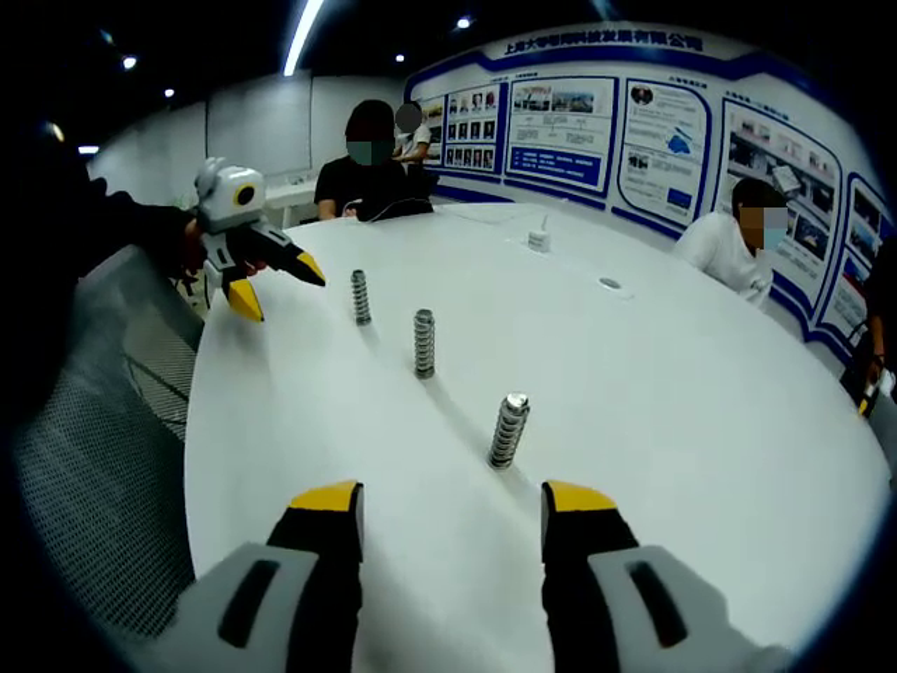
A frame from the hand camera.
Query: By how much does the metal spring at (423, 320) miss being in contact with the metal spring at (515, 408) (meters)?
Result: 0.087
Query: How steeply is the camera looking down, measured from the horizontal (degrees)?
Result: 34
